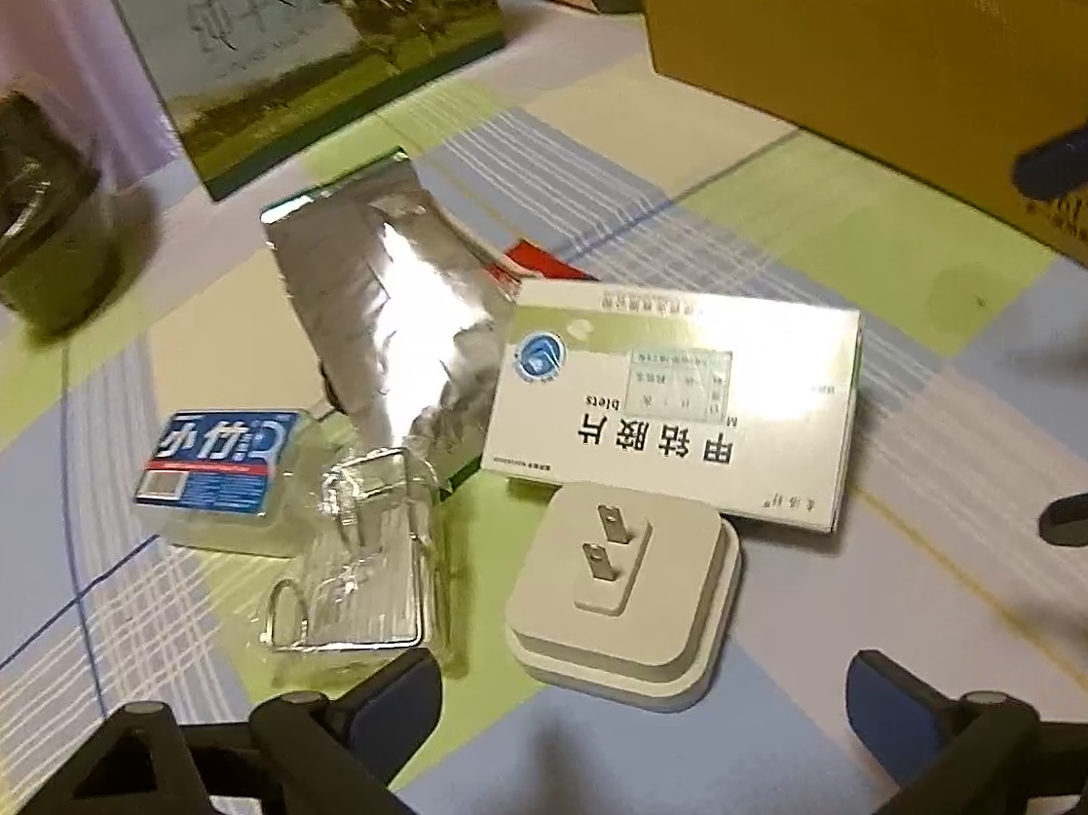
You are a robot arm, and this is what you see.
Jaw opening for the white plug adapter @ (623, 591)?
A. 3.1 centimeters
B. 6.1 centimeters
B

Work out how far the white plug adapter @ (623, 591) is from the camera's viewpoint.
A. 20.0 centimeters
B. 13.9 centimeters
A

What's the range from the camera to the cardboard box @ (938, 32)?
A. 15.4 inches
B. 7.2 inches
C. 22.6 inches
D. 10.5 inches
D

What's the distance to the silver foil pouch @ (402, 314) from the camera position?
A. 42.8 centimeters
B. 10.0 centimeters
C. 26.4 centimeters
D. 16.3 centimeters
C

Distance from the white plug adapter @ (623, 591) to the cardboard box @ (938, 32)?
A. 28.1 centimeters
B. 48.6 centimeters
A

